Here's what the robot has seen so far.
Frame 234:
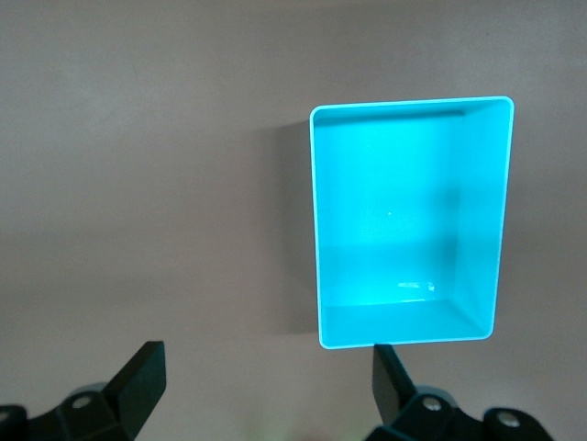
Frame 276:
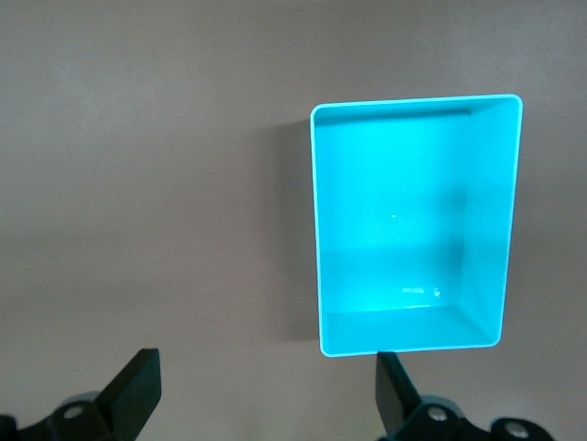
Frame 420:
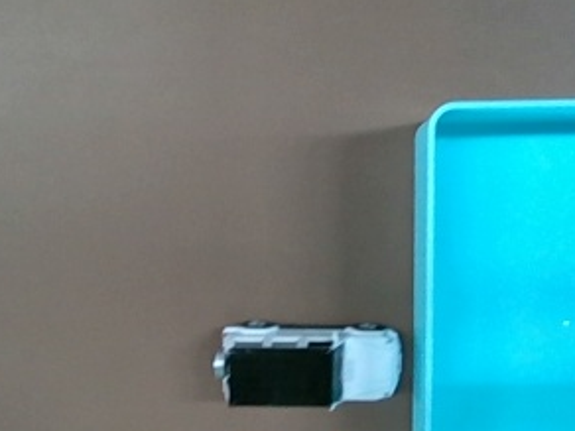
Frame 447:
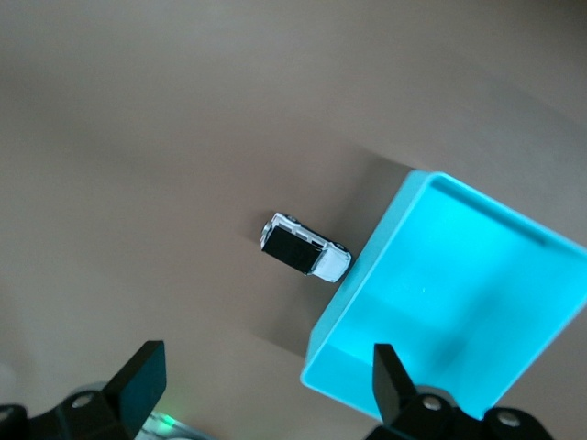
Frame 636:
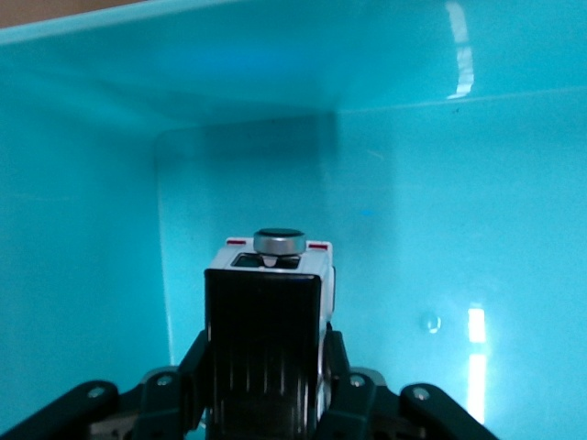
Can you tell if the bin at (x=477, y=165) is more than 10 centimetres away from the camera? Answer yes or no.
yes
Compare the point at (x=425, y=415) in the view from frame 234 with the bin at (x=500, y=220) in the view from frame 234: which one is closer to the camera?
point at (x=425, y=415) in the view from frame 234
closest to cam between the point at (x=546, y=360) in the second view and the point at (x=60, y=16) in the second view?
point at (x=60, y=16) in the second view
